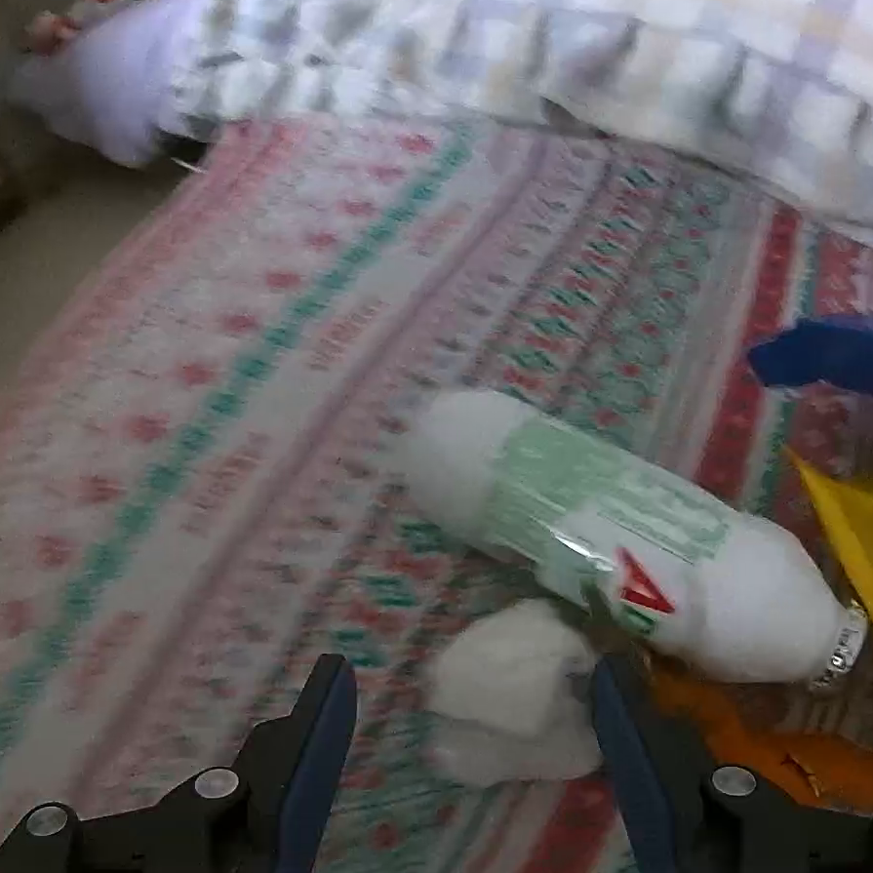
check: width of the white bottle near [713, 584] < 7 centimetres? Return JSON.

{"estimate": true}

